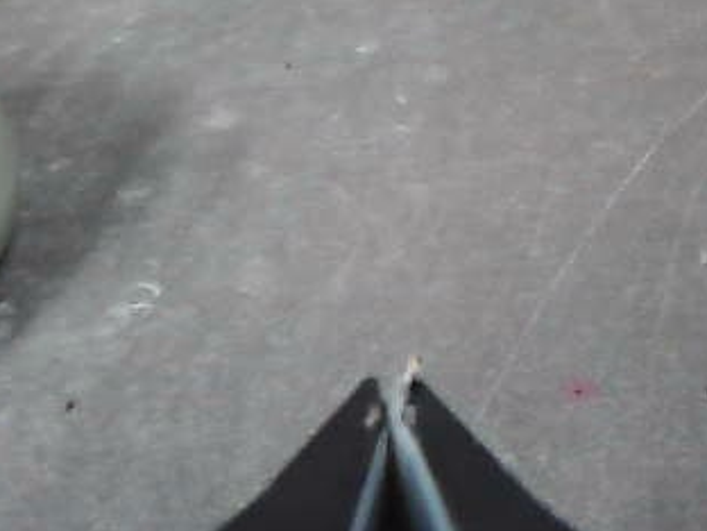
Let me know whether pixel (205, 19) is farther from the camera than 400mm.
Yes.

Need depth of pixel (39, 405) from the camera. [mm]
About 335mm.

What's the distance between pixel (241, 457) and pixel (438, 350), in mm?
About 69mm.

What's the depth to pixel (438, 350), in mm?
About 322mm.

